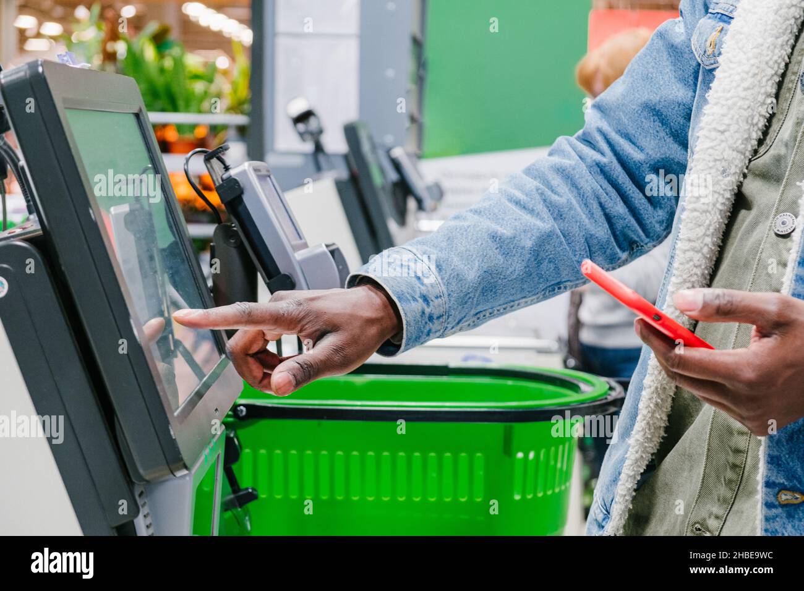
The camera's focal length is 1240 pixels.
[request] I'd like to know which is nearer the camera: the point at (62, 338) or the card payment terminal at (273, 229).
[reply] The point at (62, 338).
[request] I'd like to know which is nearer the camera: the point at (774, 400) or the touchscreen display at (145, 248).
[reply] The point at (774, 400).
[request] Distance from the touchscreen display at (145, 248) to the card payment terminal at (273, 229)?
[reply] I'd say 24.2 cm.
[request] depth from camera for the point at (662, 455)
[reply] Roughly 101.8 cm.
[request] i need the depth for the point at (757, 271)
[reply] Approximately 92.7 cm.
